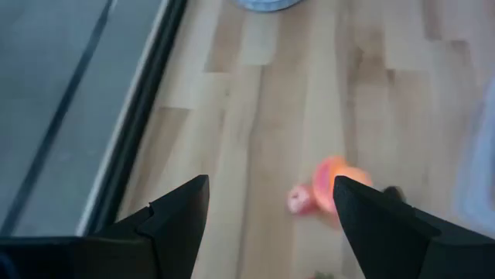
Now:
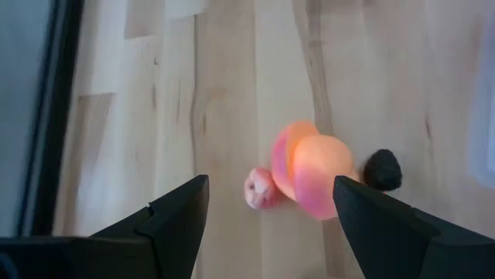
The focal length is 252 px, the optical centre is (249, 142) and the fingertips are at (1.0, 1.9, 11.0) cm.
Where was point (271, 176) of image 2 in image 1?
[313, 190]
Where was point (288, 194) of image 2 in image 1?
[323, 206]
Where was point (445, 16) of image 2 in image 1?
[447, 100]
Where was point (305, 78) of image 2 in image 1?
[340, 126]
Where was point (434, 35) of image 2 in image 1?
[438, 111]
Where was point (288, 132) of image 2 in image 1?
[330, 161]
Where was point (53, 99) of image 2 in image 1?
[142, 106]
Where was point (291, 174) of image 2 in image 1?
[329, 191]
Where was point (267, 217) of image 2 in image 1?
[300, 222]
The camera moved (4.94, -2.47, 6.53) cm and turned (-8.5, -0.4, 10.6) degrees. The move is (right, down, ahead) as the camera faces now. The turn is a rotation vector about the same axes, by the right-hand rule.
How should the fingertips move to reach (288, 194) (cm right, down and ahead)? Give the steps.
Match in image 1: (323, 206)
Lens distortion: small
With the camera's turn undone = (323, 206) rotated by (8.5, 0.4, -10.6) degrees = (330, 153)
Parallax in x = 330 − 288 = 42 px
Pixels from centre = 330 − 249 = 81 px
Depth = (focal length × move right − pixels from centre × move ahead) / parallax = (252 × 4.94 − 81 × 6.53) / 42 = (1244.88 − 528.93) / 42 = 715.95 / 42 = 17.0 cm
Right of the camera = (x − centre x) × depth / focal length = (288 − 249) × 17.0 / 252 = 2.6 cm
Down from the camera = (y − centre y) × depth / focal length = (194 − 142) × 17.0 / 252 = 3.5 cm
Offset = (right, down, depth) − fingertips = (2.6, 3.5, 17.0) − (1.0, 1.9, 11.0) = (1.6, 1.6, 6.0) cm
Is that point where the fingertips would close? no
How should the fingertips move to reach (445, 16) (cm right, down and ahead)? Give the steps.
Match in image 1: (447, 100)
Lens distortion: small
With the camera's turn undone = (447, 100) rotated by (8.5, 0.4, -10.6) degrees = (444, 22)
Parallax in y = 22 − 16 = 6 px, too small to triangulate
Depth by eye ≈ 18.5 cm
Right of the camera ≈ 14.6 cm
Down from the camera ≈ -9.4 cm
Offset = (right, down, depth) − fingertips = (14.6, -9.4, 18.5) − (1.0, 1.9, 11.0) = (13.6, -11.3, 7.5) cm
Is that point where the fingertips would close? no
